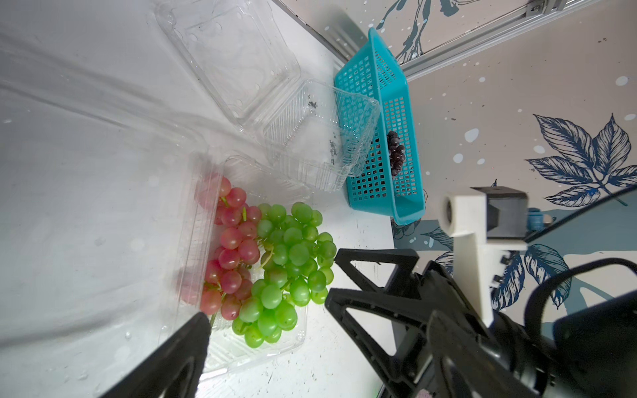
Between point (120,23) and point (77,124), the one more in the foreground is point (77,124).
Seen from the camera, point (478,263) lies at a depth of 6.1 inches.
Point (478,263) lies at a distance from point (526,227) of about 1.4 inches.
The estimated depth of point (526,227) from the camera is 5.7 inches.
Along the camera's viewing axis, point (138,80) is 7.7 inches out.
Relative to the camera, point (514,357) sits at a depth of 6.2 inches.
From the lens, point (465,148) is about 23.3 inches away.
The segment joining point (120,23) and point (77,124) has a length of 3.7 inches.
